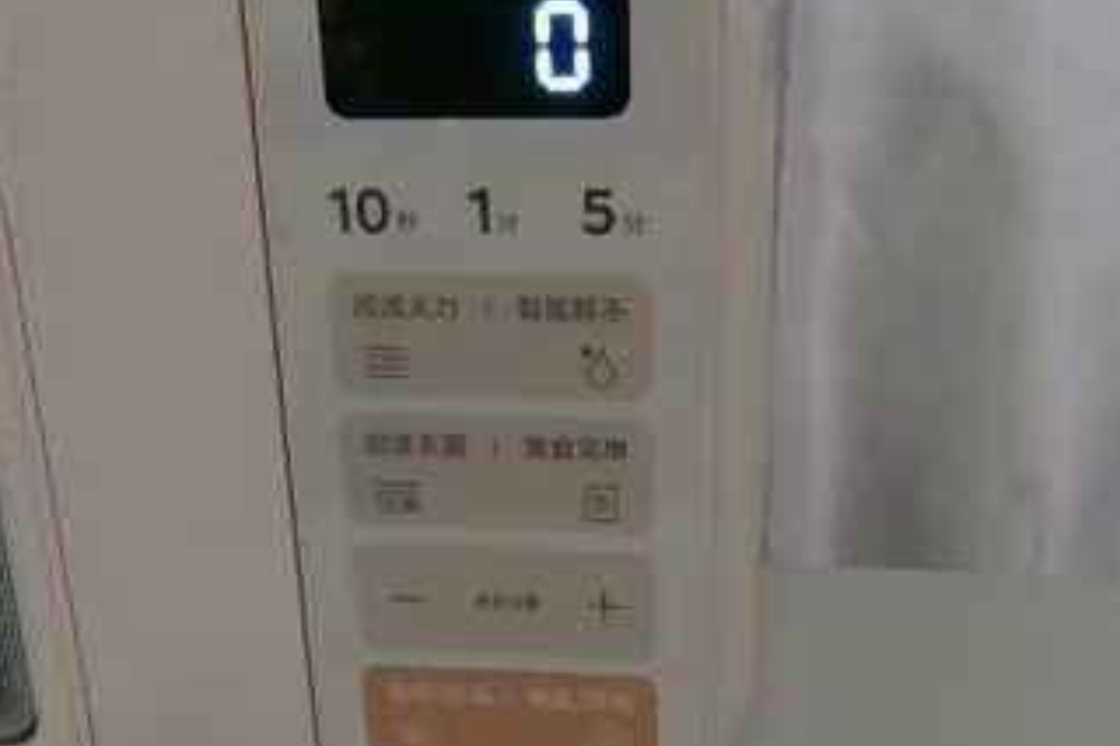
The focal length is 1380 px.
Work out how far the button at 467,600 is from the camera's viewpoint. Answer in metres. approximately 0.266 metres
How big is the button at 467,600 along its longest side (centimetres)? approximately 5.7 centimetres
